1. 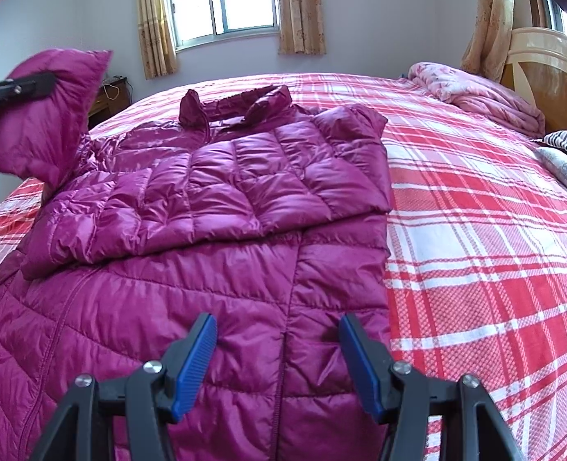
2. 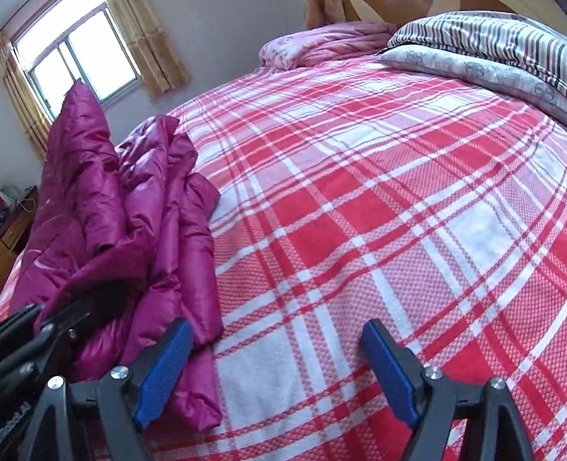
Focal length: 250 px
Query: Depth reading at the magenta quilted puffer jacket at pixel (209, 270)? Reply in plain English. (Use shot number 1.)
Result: Close to 0.141m.
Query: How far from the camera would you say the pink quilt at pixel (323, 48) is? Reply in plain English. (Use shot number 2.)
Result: I'd estimate 0.633m.
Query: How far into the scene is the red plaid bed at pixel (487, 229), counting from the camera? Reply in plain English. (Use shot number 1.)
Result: Depth: 0.176m.
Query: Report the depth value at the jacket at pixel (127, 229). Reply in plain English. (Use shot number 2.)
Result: 0.136m or so.
